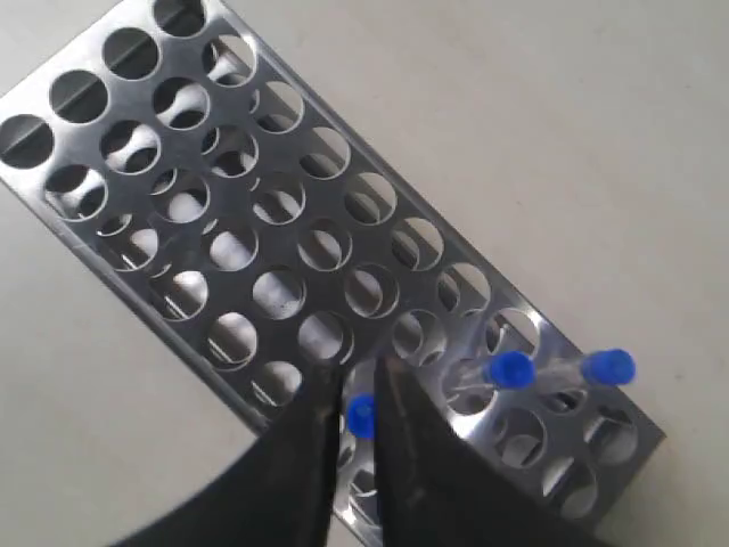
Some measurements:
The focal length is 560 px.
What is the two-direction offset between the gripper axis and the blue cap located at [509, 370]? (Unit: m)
right by 0.049m and down by 0.029m
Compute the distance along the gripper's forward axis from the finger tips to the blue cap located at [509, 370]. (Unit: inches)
about 2.2in
